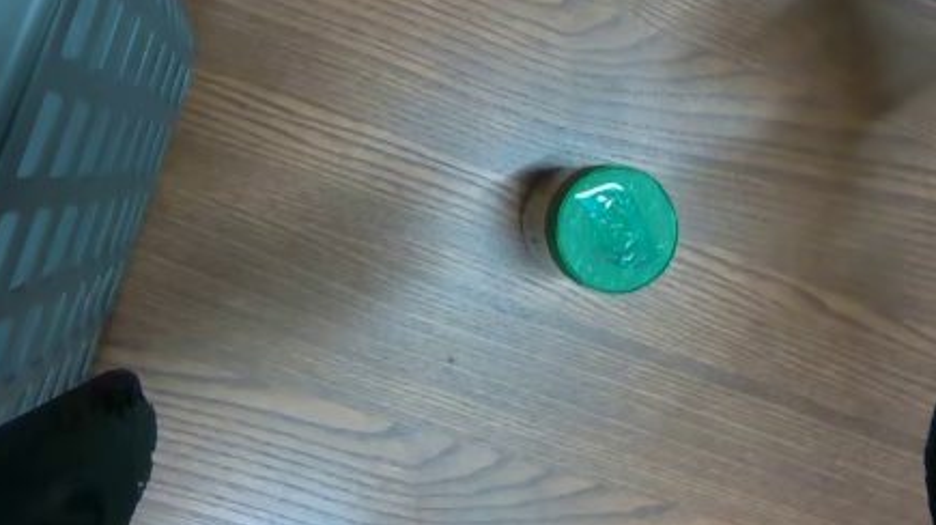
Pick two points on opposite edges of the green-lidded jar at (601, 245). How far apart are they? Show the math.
Physical size ≈ 6.3 cm
Edge pixels: (601, 166), (601, 291)
Size in pixels = 291 - 166 = 125 px
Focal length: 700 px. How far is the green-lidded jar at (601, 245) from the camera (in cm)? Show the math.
Depth = focal length · physical size / size in pixels = 700 · 6.3 / 125 = 35.3 cm
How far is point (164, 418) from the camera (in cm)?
39.7
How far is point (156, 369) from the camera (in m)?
0.397
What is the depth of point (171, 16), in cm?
29.8
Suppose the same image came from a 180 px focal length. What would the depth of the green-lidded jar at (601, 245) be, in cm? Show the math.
Depth = focal length · physical size / size in pixels = 180 · 6.3 / 125 = 9.1 cm
